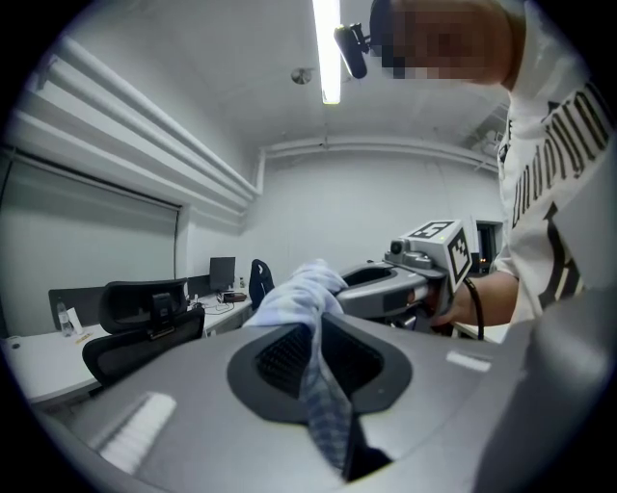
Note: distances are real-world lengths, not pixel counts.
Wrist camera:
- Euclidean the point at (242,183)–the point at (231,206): 0.69 m
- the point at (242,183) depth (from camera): 1.40 m
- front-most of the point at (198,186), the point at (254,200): The point at (198,186)
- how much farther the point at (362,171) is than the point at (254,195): 0.34 m
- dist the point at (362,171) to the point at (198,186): 2.25 m
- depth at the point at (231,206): 1.94 m
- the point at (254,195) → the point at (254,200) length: 0.25 m
